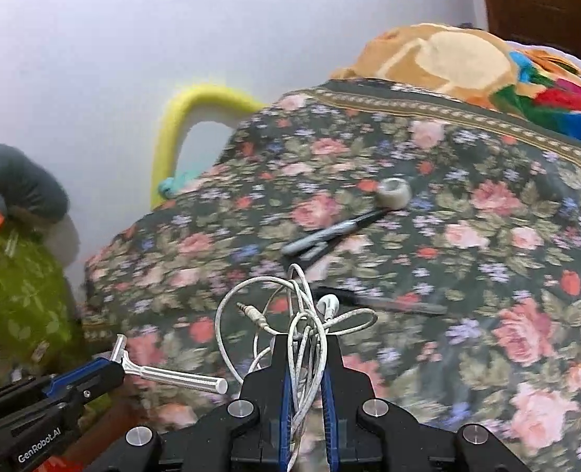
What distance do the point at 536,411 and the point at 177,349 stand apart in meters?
0.33

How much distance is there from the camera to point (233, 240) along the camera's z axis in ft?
1.26

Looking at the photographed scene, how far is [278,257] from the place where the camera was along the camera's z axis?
1.166 feet

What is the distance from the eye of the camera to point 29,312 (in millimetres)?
520

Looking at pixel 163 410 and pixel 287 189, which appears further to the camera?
pixel 287 189

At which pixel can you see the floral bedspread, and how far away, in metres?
(545, 286), 0.229 metres

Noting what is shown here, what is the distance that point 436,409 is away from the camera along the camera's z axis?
19.8 centimetres

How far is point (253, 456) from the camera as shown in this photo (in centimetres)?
6.1

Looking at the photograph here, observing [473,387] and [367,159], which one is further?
[367,159]

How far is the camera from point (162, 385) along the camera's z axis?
0.912 feet

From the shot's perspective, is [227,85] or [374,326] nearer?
[374,326]

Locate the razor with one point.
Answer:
[178, 377]

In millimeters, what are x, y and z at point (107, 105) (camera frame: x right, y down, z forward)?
(-579, -428, 856)

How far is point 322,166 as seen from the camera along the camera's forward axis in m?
0.47

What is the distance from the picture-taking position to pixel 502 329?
0.724 feet

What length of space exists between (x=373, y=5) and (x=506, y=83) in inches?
49.34

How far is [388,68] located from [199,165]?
31.63 inches

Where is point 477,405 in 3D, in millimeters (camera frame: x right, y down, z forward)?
(140, 123, 187)

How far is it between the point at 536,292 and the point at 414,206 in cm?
17.6
